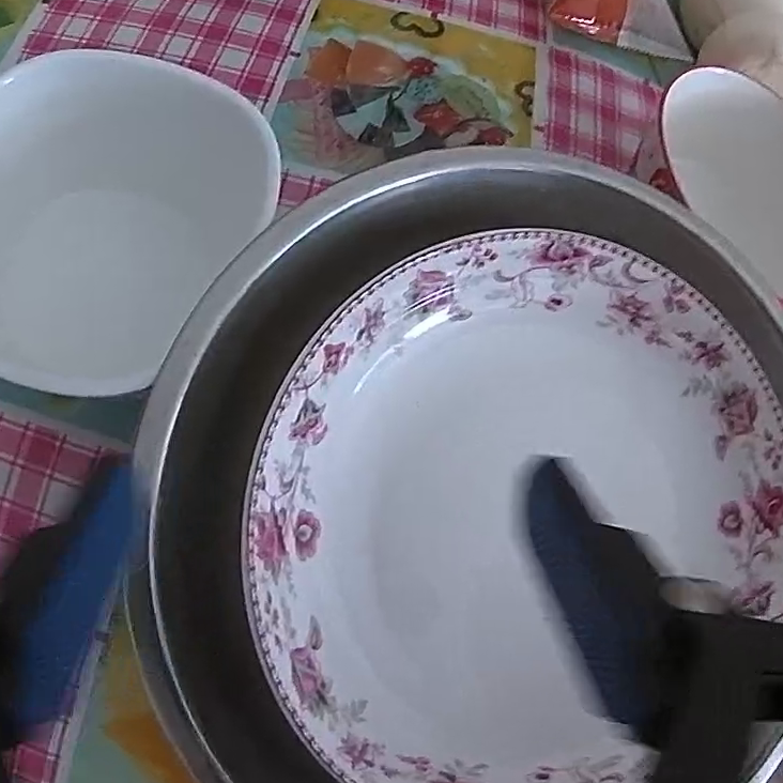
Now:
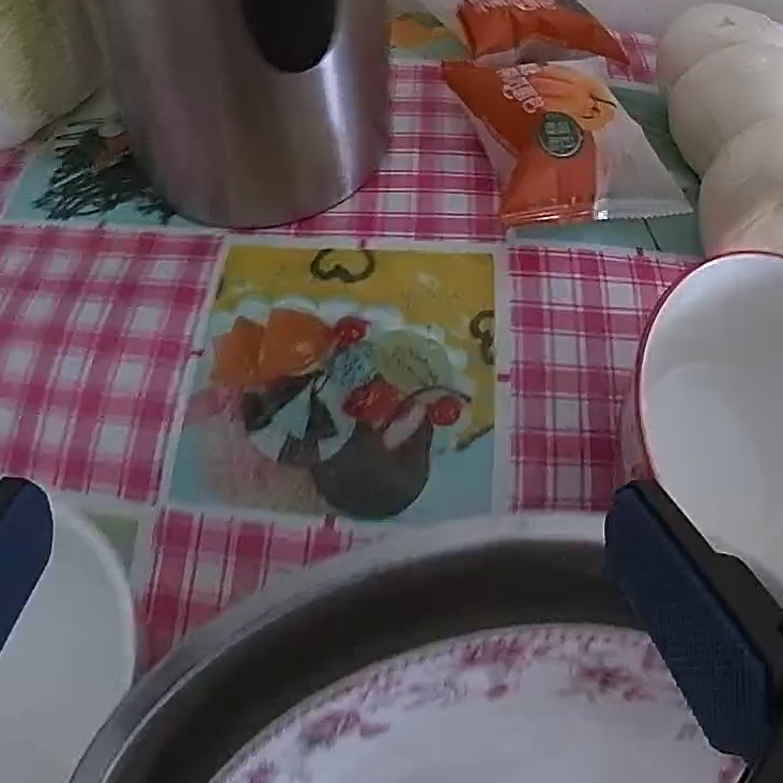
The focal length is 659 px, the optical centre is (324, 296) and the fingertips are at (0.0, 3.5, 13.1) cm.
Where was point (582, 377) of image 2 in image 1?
[597, 146]
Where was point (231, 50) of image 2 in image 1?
out of view
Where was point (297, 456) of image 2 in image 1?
[375, 139]
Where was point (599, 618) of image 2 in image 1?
[640, 251]
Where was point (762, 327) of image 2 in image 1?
[744, 138]
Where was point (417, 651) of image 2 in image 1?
[512, 230]
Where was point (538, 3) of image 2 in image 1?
out of view
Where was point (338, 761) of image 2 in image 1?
[427, 335]
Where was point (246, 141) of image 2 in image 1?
out of view
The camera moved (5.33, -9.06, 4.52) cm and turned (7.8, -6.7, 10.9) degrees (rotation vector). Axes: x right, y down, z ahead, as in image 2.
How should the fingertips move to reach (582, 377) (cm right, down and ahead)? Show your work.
Same point in image 1: (597, 146)
Lens distortion: too large to triangulate
Depth by eye ≈ 23.6 cm
Right of the camera ≈ 9.8 cm
Down from the camera ≈ 3.1 cm
Offset = (right, down, depth) − fingertips = (9.8, 3.1, 23.6) − (0.0, 3.5, 13.1) = (9.8, -0.4, 10.5) cm
Between the fingers? no
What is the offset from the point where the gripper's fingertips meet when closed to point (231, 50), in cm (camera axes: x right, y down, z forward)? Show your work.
Same point in image 1: out of view, so can't triangulate
Depth by eye ≈ 21.7 cm
Right of the camera ≈ -3.2 cm
Down from the camera ≈ -8.6 cm
Offset = (right, down, depth) − fingertips = (-3.2, -8.6, 21.7) − (0.0, 3.5, 13.1) = (-3.2, -12.1, 8.6) cm
Between the fingers? no
